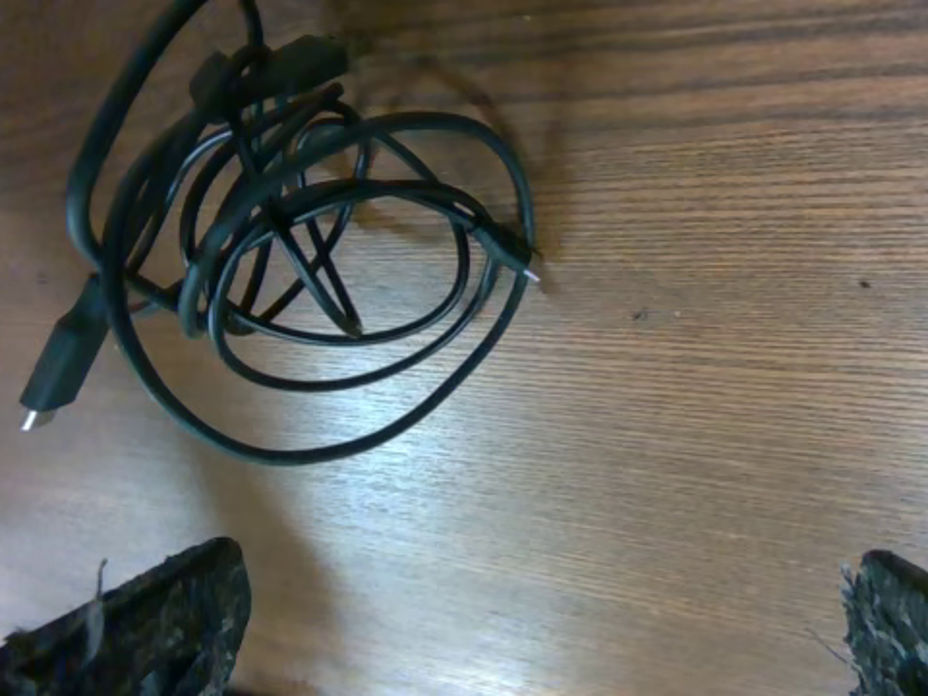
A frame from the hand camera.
What direction, left or right, puts the gripper in line with the plug near 78,337? Tell me briefly. Answer: My answer: left.
The plug near 78,337 — depth? A rough figure will do. Answer in a sentence. Answer: The plug near 78,337 sits about 14 cm away.
